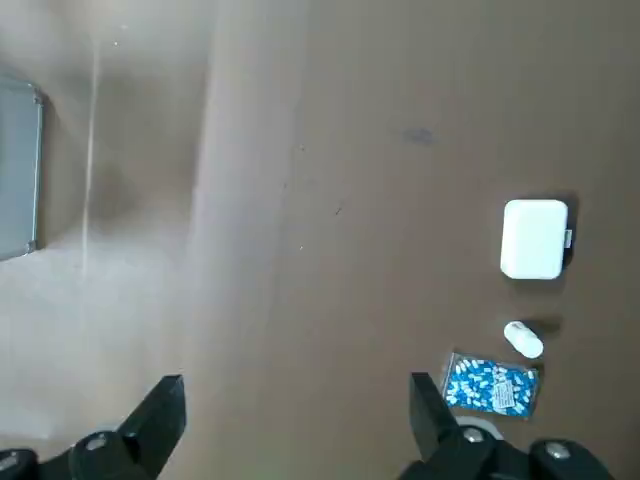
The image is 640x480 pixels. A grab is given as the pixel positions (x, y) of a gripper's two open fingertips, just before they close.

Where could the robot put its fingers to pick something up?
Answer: [[508, 350], [536, 326]]

